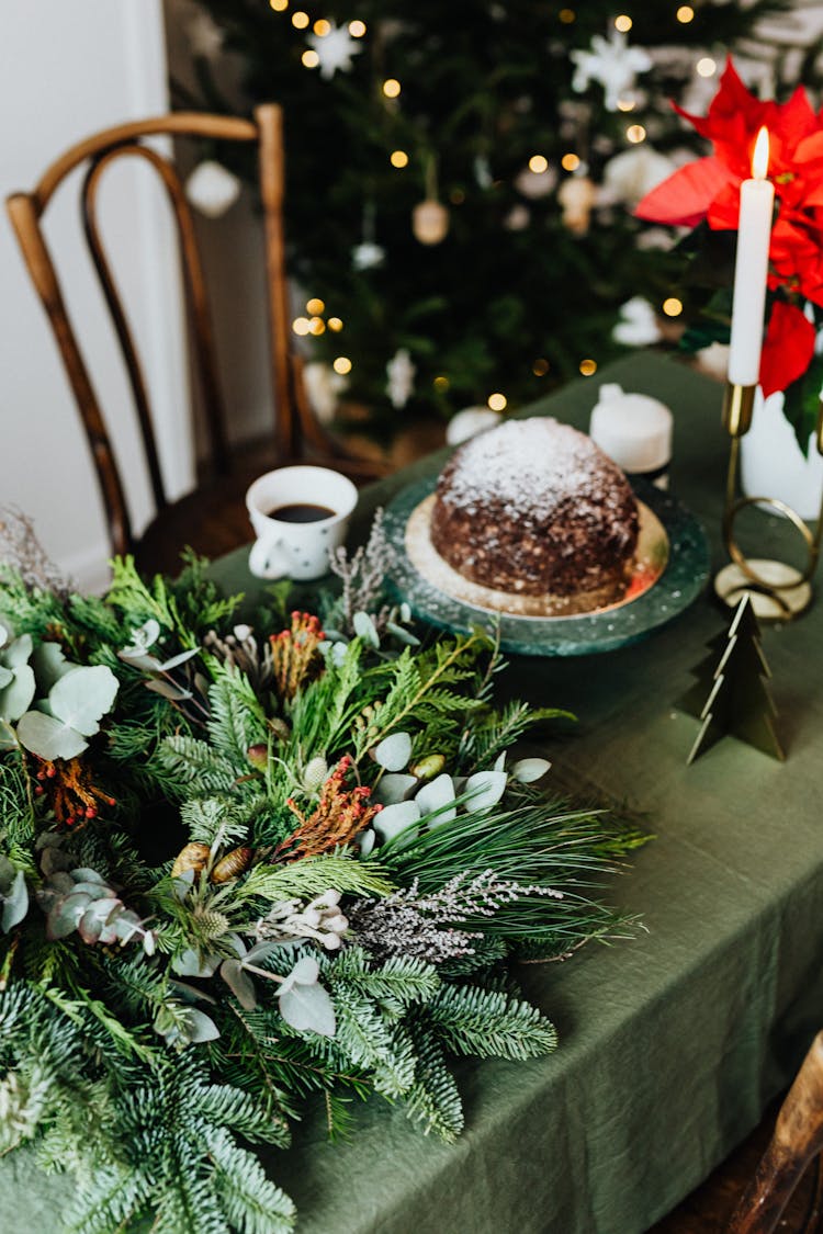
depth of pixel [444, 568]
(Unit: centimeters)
156.5
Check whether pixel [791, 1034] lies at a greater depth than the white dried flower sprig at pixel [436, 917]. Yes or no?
Yes
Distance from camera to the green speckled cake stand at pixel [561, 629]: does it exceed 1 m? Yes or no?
Yes
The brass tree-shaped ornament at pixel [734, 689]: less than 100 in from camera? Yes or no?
Yes
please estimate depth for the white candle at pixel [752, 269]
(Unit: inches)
54.6
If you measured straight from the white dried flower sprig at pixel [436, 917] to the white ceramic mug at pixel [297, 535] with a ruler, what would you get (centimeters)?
46.2
